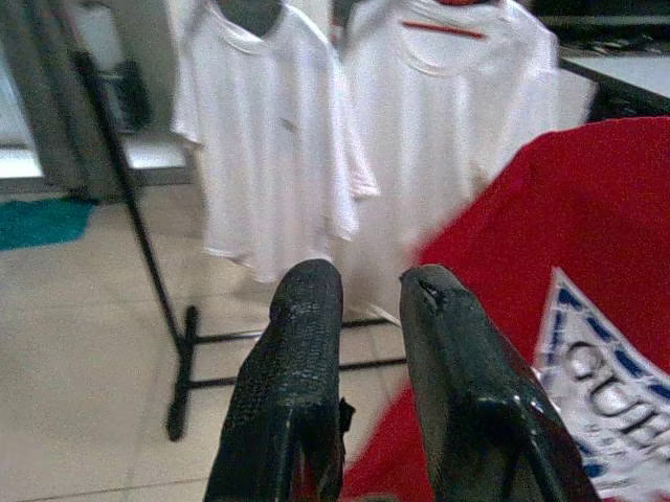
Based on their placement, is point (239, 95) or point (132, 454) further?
point (132, 454)

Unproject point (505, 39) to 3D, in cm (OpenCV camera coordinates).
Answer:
(24.6, -31.3, 62.2)

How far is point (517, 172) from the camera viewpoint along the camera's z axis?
0.311 m

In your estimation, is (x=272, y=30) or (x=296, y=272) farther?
(x=272, y=30)

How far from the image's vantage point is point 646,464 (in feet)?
0.949

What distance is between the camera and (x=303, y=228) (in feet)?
2.401

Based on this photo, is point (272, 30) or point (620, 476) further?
point (272, 30)

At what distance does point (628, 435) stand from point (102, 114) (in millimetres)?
771

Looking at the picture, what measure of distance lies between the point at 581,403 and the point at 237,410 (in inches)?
12.87

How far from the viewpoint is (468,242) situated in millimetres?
337

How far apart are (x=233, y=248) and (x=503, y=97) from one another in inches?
22.53

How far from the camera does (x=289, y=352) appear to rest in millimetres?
65

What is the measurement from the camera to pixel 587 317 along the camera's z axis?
0.298 metres

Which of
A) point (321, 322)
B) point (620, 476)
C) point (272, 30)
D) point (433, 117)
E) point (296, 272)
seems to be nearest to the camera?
point (321, 322)

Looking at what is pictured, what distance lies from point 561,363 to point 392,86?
0.583 m

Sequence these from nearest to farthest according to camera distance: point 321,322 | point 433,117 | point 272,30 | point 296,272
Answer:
point 321,322 < point 296,272 < point 272,30 < point 433,117

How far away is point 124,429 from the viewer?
89.6 cm

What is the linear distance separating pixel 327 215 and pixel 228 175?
0.778 feet

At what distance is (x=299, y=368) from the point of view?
6.2 centimetres

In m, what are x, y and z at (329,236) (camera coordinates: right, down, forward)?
(-0.015, -0.022, 0.693)

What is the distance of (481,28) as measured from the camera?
64.0cm

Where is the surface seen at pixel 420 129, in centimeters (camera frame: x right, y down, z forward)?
(14.8, -21.9, 76.3)

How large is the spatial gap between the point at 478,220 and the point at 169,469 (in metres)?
0.818
